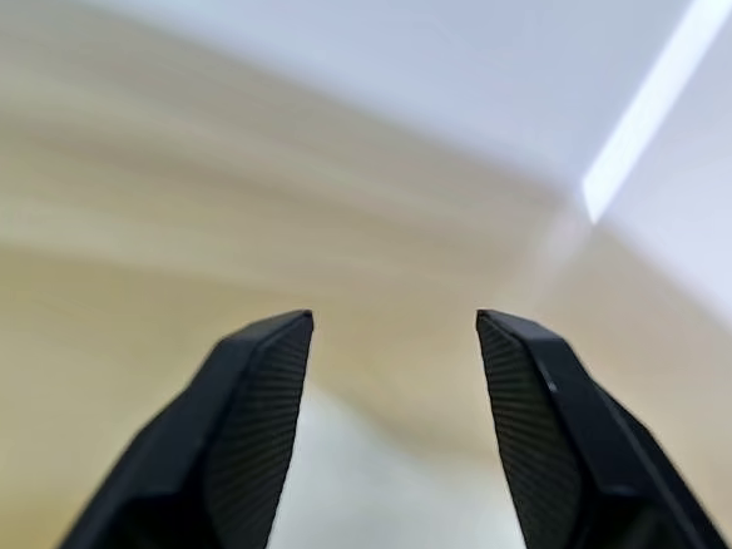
Give me the range from the camera to the surface at (x=589, y=396).
=> 2.5 inches.
How far does the surface at (x=142, y=537) lie from the point of view of this shot?
=> 2.1 inches.
How far does the camera sit from the surface at (x=667, y=459)?
=> 2.4 inches.
